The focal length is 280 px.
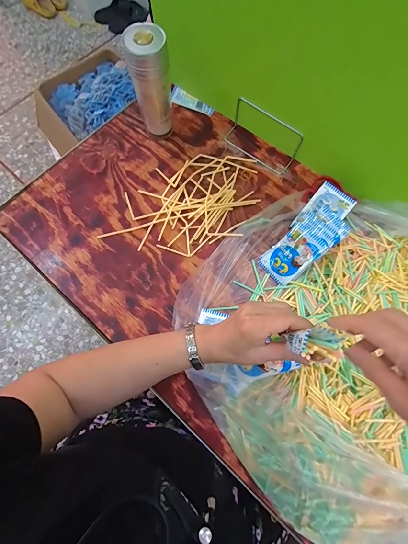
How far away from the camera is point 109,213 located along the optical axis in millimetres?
555

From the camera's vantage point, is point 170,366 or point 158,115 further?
point 158,115

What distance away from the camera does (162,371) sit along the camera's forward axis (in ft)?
1.134

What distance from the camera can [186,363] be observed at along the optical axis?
1.114 feet

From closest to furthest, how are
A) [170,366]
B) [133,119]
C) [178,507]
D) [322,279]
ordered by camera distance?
[178,507]
[170,366]
[322,279]
[133,119]

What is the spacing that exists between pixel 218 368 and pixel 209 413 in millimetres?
85

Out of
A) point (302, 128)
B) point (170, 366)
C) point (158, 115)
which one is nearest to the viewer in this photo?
point (170, 366)

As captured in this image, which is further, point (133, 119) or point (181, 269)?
point (133, 119)

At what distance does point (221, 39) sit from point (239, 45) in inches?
1.56

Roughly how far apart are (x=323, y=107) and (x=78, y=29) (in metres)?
1.395

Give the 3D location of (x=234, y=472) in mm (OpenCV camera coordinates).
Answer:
(48, 316, 447)

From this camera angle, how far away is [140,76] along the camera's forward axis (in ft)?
1.540

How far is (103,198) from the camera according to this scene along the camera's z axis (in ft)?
1.856

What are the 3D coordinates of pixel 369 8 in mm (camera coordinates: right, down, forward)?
(305, -484, 523)

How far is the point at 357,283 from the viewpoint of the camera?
1.598 feet

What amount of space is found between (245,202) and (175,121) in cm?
23.7

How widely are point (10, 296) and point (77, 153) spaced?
2.706 feet

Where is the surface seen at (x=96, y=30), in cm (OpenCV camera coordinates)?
(-52.4, -117.0, 138.0)

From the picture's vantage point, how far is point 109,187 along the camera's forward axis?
57.3 cm

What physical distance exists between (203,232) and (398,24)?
1.715 ft

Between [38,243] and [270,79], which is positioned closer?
[38,243]

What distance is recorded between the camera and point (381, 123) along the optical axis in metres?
0.618

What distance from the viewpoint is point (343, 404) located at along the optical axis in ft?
1.358
